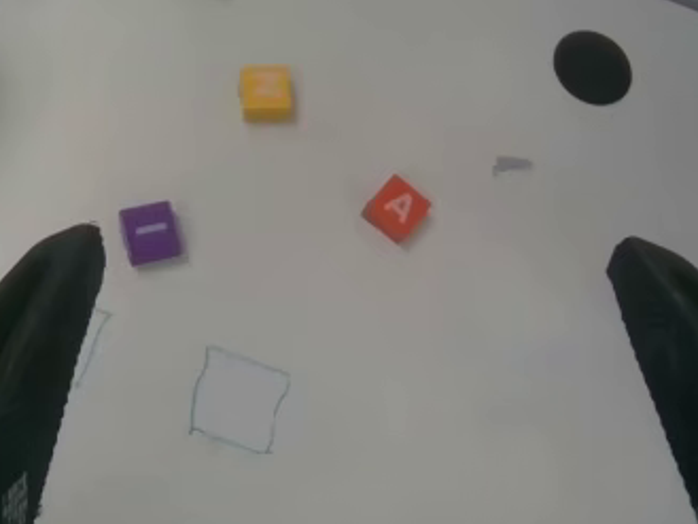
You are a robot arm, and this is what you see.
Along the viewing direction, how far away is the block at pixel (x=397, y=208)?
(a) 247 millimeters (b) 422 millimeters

b

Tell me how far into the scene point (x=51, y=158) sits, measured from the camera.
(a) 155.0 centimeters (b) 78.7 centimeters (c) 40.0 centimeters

c

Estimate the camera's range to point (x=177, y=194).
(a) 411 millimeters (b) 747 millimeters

a

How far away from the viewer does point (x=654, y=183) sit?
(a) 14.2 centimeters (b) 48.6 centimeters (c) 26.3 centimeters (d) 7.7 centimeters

b

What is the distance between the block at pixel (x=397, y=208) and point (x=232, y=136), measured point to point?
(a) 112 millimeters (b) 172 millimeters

a

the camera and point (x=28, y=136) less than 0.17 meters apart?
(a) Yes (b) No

b

